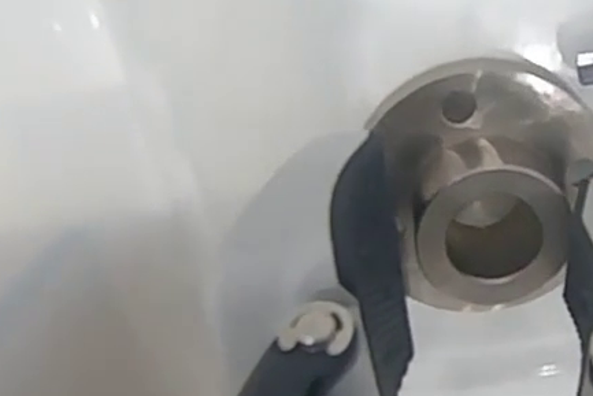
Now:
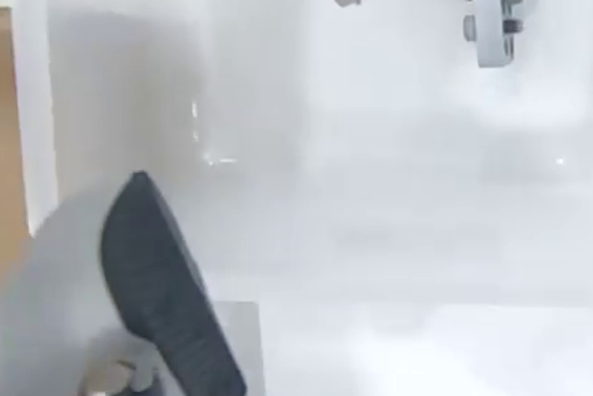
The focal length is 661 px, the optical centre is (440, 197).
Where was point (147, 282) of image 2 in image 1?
on the gripper
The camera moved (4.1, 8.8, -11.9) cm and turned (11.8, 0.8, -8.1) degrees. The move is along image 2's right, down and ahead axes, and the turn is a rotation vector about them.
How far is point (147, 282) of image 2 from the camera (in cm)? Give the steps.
Match in image 1: it moves with the camera, so can't triangulate
Depth by eye ~ 10.1 cm
